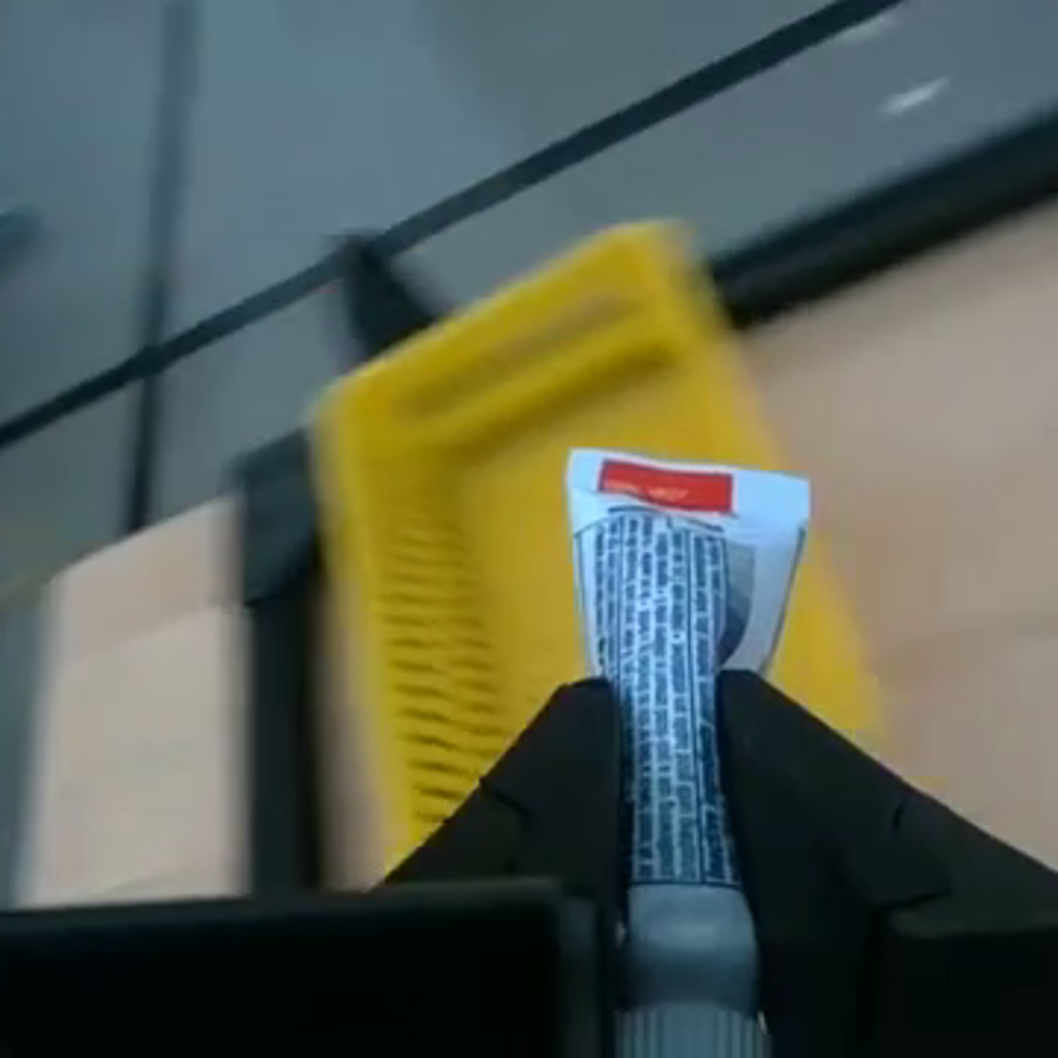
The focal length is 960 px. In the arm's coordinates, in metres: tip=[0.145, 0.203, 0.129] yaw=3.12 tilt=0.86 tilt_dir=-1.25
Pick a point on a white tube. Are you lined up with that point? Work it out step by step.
White tube: at (677, 630)
Going straight down, the gripper lands at: (668, 706)
Gap right in the picture ~ 0.005 m
Gap up in the picture ~ 0.005 m
Picture right, in the arm's axes = (cos(yaw), sin(yaw)) = (cos(3.12), sin(3.12)) = (-1.000, 0.022)
Picture up, in the arm's axes = (-sin(yaw), cos(yaw)) = (-0.022, -1.000)
Move = gap right * picture right + gap up * picture up = 0.005 * (-1.000, 0.022) + 0.005 * (-0.022, -1.000) = (-0.005, -0.005) m
New position = tip + move = (0.145, 0.203) + (-0.005, -0.005) = (0.140, 0.198) m
Length of the move = sqrt((-0.005)**2 + (-0.005)**2) = 0.007 m
Lined up (within 0.02 m)? 0.007 < 0.02, so yes
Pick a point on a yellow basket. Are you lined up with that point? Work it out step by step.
Yellow basket: at (489, 559)
Going straight down, the gripper lands at: (668, 706)
Gap right in the picture ~ -0.093 m
Gap up in the picture ~ 0.090 m
Picture right, in the arm's axes = (cos(yaw), sin(yaw)) = (cos(3.12), sin(3.12)) = (-1.000, 0.022)
Picture up, in the arm's axes = (-sin(yaw), cos(yaw)) = (-0.022, -1.000)
Move = gap right * picture right + gap up * picture up = -0.093 * (-1.000, 0.022) + 0.090 * (-0.022, -1.000) = (0.091, -0.092) m
New position = tip + move = (0.145, 0.203) + (0.091, -0.092) = (0.236, 0.111) m
Length of the move = sqrt(0.091**2 + (-0.092)**2) = 0.129 m
Lined up (within 0.02 m)? 0.129 >= 0.02, so no
